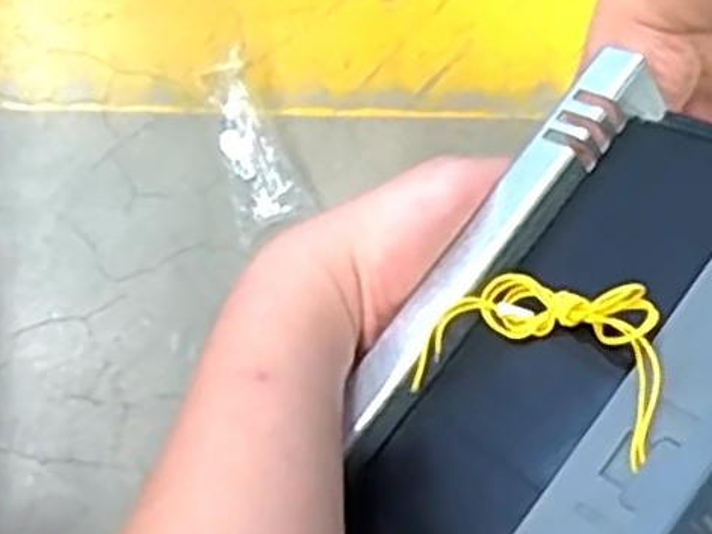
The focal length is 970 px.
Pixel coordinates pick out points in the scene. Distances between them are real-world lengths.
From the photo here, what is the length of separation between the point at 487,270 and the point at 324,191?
22.6cm

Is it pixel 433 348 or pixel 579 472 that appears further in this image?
pixel 433 348

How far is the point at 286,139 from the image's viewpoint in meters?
0.587

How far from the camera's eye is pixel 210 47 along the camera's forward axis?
0.599m

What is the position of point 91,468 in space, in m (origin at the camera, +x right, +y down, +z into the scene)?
(-0.148, 0.113, 0.551)

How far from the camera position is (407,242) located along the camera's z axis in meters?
0.368

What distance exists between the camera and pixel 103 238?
1.908 feet

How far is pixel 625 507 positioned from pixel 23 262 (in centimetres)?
40.1

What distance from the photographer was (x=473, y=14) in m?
0.602

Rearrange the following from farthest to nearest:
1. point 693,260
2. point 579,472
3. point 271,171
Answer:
point 271,171, point 693,260, point 579,472

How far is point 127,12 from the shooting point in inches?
23.97

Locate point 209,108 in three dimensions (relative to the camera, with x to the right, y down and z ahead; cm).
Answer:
(-8.9, -9.6, 59.2)

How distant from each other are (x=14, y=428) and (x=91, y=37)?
24.1 centimetres

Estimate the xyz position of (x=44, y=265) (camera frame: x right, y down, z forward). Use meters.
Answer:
(-0.183, -0.001, 0.579)

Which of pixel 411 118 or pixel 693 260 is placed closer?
pixel 693 260

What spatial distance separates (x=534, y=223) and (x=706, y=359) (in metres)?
0.088

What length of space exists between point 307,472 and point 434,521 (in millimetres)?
59

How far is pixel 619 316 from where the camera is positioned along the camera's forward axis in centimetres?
32.6

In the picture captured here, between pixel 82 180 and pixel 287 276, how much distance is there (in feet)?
0.911

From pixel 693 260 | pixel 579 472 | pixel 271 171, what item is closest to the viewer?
pixel 579 472

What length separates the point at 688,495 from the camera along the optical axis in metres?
0.301

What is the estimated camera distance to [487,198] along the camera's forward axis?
1.263 ft

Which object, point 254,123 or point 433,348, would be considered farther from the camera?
point 254,123
